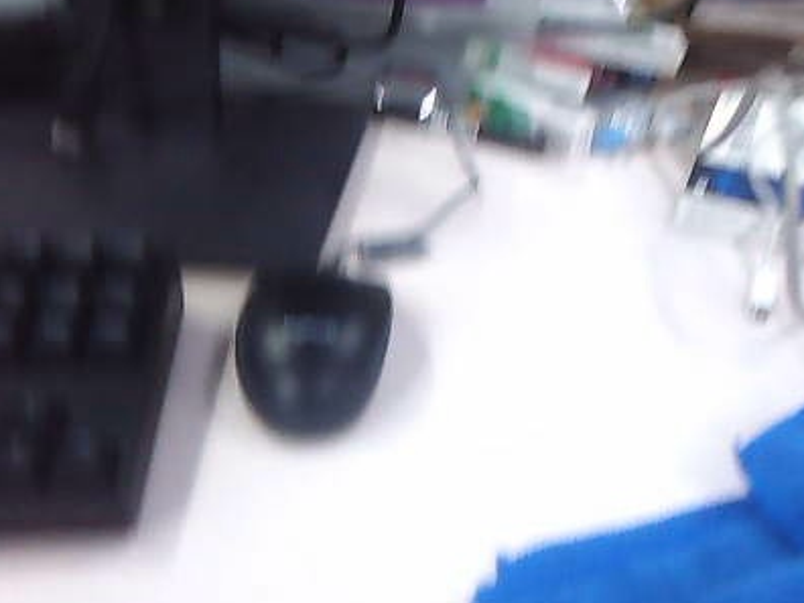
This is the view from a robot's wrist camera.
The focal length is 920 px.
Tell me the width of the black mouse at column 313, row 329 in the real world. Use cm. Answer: 5.6 centimeters.
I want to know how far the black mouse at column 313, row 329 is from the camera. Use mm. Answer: 356 millimeters.
